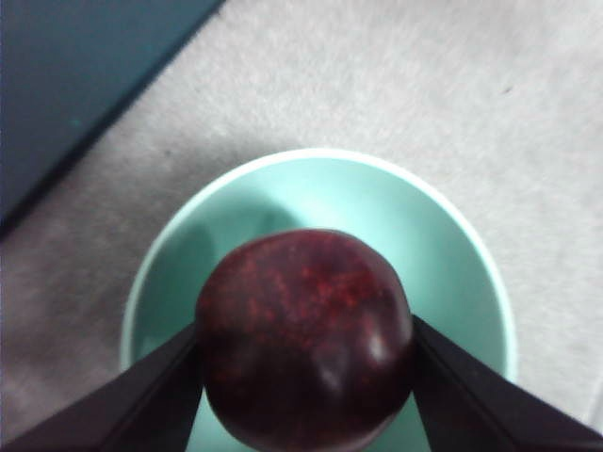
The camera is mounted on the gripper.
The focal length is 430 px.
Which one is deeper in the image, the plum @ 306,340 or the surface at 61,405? surface at 61,405
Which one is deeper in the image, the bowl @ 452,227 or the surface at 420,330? bowl @ 452,227
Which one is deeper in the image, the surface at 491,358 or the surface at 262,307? surface at 491,358
